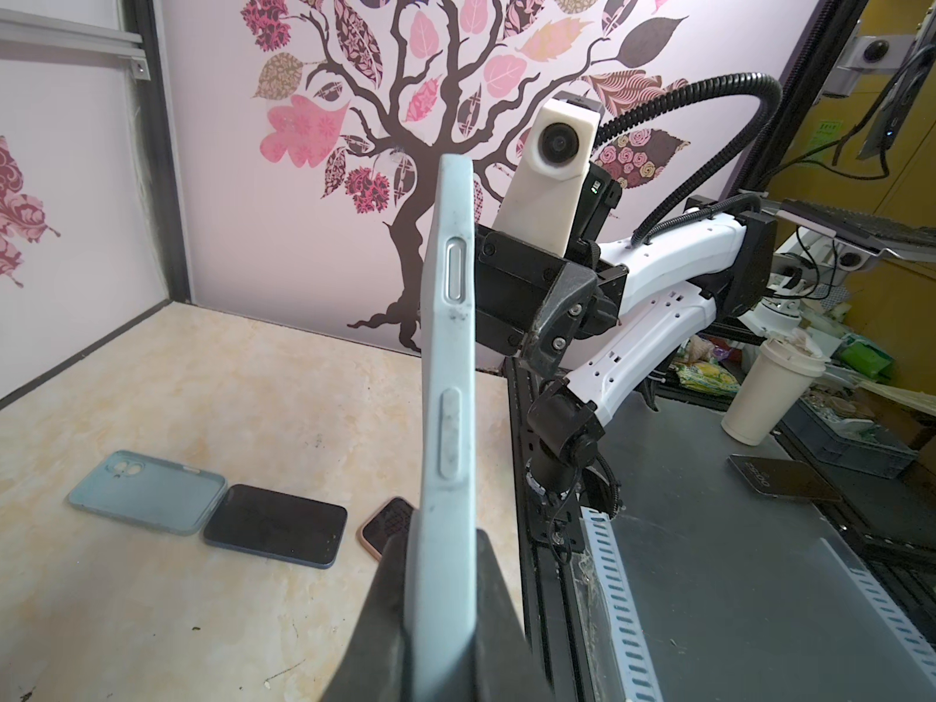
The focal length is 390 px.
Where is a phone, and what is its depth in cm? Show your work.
Location: (263, 522)
Endpoints: (215, 511), (341, 540)
Size in the image = sqrt((341 - 215)**2 + (540 - 511)**2) = 129 px
Real size ~ 14.9 cm
Distance = focal length * real size / size in the image = 390 * 14.9 / 129 = 45.0 cm
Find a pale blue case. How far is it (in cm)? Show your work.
Location: (154, 493)
Endpoints: (86, 476), (214, 508)
Size in the image = sqrt((214 - 86)**2 + (508 - 476)**2) = 132 px
Real size ~ 15.9 cm
Distance = focal length * real size / size in the image = 390 * 15.9 / 132 = 47.0 cm
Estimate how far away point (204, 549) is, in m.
0.426
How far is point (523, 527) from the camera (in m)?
0.517
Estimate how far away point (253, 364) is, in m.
0.703
